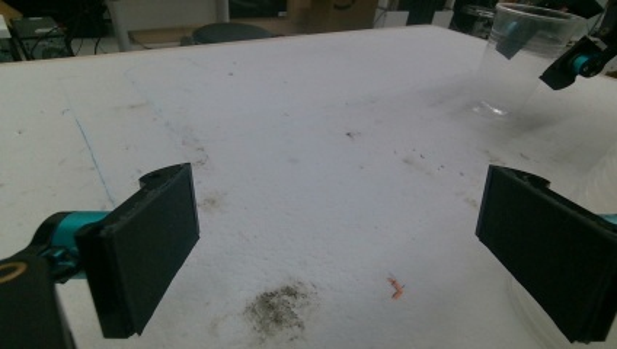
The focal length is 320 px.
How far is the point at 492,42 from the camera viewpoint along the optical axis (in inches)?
11.74

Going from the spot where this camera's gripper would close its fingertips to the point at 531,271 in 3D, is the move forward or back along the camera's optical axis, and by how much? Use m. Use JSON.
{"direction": "back", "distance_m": 0.035}

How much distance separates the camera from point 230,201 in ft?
0.59

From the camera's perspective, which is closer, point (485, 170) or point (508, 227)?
point (508, 227)

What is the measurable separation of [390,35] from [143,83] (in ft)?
1.40

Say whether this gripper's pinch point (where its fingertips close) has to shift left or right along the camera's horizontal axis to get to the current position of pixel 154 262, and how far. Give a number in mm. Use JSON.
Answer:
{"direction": "left", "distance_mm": 45}

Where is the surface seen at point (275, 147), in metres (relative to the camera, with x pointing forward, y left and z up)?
(0.231, 0.024, 0.020)

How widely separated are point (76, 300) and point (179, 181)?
0.249 feet

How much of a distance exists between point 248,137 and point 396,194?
115 millimetres

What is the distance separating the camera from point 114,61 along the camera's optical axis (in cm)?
32.4

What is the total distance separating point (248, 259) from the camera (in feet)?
0.50

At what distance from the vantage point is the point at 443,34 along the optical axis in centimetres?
61.1

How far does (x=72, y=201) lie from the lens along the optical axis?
168 millimetres

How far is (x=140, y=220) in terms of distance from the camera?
0.219ft

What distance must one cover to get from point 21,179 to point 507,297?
265mm

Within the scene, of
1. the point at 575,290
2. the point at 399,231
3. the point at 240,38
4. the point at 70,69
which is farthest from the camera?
the point at 240,38

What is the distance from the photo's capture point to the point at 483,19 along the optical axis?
2.56 meters

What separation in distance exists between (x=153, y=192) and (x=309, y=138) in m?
0.18

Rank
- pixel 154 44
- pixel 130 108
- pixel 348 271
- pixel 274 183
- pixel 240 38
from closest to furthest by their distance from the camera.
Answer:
pixel 348 271
pixel 274 183
pixel 130 108
pixel 240 38
pixel 154 44

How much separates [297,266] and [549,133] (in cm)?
29.5

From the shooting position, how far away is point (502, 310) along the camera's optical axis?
0.14 meters

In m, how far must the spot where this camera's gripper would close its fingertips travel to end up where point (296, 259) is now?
0.06

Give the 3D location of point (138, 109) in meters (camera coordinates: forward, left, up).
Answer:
(0.252, 0.136, 0.052)

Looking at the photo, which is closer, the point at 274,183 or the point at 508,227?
the point at 508,227

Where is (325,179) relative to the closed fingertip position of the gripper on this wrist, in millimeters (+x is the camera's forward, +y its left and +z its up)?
(93, -1, 4)

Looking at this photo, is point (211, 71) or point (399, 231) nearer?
point (399, 231)

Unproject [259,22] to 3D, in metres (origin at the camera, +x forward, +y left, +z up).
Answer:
(2.536, 0.395, 1.225)
